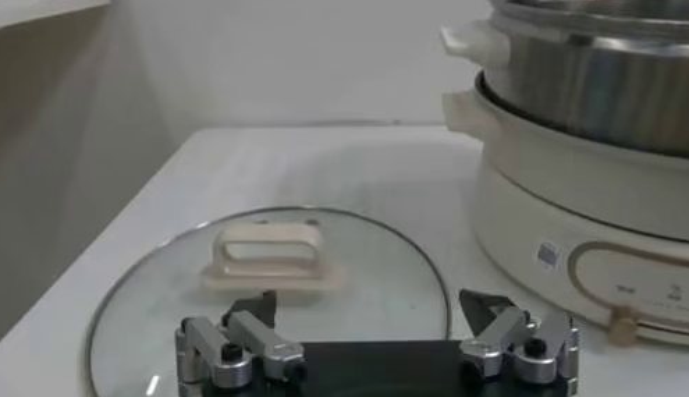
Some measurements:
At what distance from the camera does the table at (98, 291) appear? about 407mm
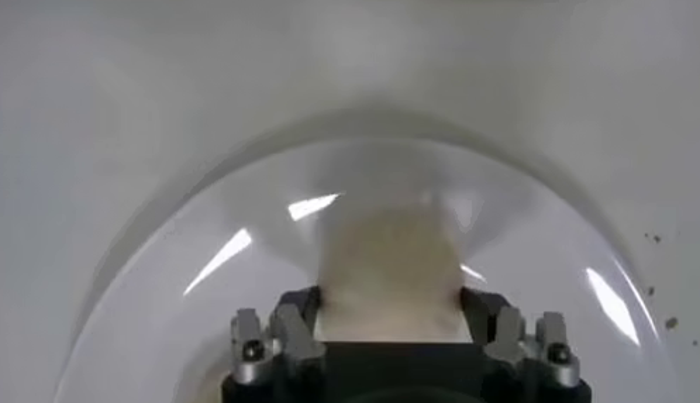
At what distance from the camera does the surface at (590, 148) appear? about 277mm
